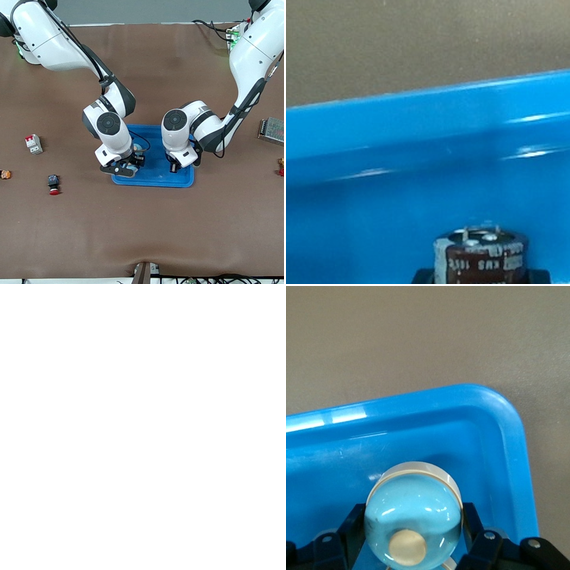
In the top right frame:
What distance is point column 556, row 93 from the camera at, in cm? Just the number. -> 12.8
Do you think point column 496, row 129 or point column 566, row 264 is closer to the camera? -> point column 496, row 129
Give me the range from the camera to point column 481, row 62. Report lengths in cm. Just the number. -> 16.3
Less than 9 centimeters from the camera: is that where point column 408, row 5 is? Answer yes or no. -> no
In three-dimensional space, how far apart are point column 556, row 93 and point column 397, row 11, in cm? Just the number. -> 6.8
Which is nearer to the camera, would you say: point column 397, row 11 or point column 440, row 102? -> point column 440, row 102
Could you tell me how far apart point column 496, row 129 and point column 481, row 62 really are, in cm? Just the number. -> 3.9
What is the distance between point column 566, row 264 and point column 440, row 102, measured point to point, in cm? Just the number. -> 7.8
